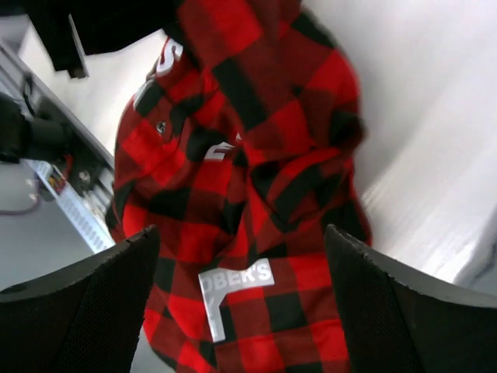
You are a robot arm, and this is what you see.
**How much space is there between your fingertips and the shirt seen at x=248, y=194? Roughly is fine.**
9 cm

